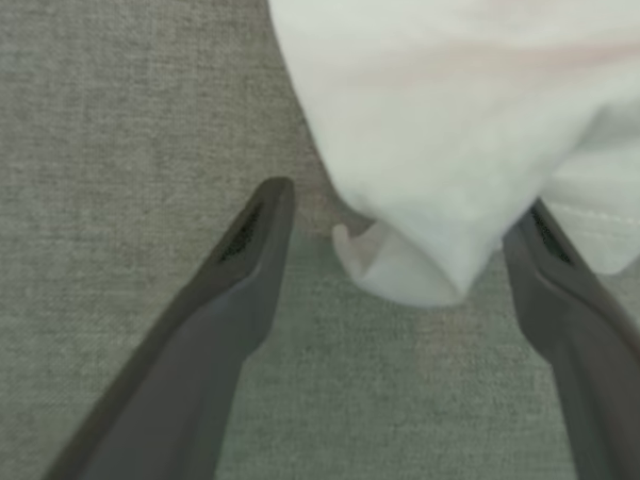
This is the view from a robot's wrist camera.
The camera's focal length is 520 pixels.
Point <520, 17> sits 9 centimeters from the camera.
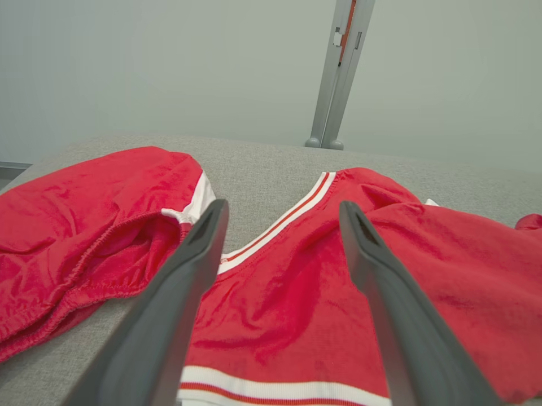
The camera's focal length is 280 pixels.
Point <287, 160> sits 39 centimeters from the camera.
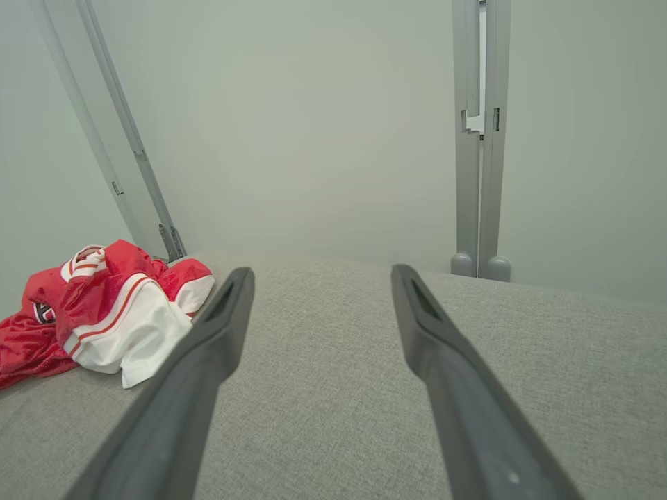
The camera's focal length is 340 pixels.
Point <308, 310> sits 36 centimeters from the camera.
